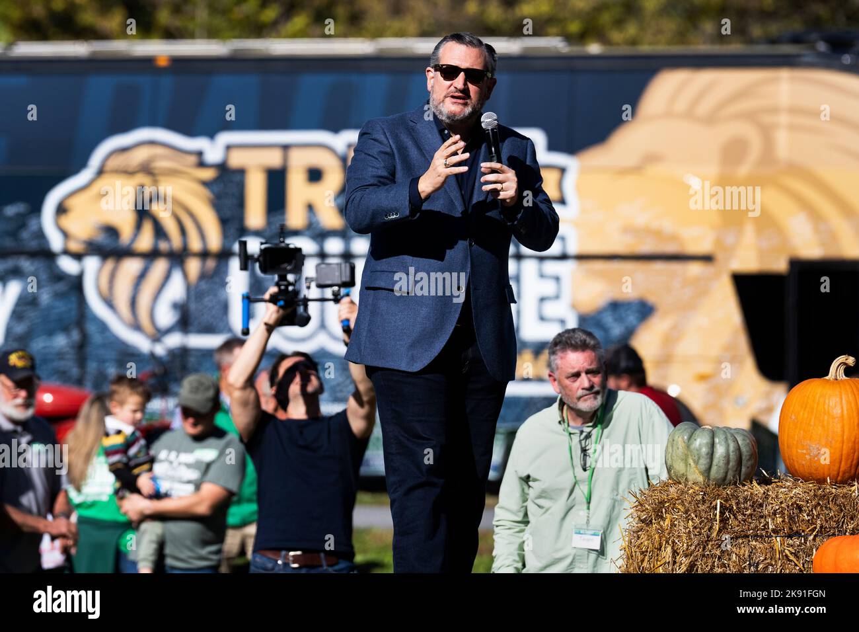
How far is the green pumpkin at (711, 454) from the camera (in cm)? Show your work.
Edges: (665, 450), (757, 458)
Physical span ≈ 33.1 cm
Span in the image = √((757 − 665)² + (458 − 450)²) = 92 px
Focal length ≈ 2290 px
Depth = focal length × physical span ÷ span in the image = 2290 × 33.1 ÷ 92 = 823.9 cm
